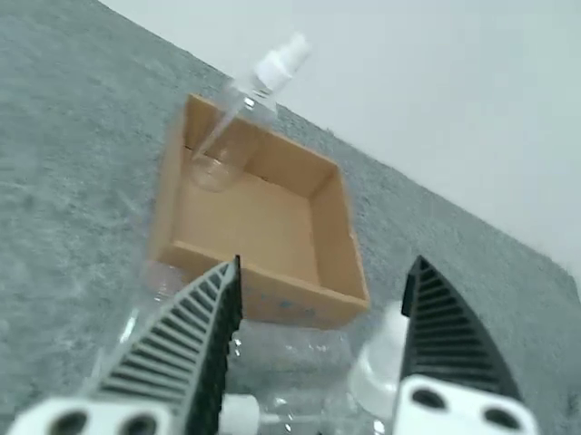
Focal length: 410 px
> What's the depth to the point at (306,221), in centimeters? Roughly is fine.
Somewhere near 46 centimeters.
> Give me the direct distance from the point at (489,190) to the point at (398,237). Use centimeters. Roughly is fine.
That's roughly 27 centimeters.
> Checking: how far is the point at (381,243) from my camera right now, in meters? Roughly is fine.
Maybe 0.52 meters.
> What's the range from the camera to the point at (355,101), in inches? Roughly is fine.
Depth: 23 inches.
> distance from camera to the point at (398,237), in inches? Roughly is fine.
Somewhere near 22 inches.
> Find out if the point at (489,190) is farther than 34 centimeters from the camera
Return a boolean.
true
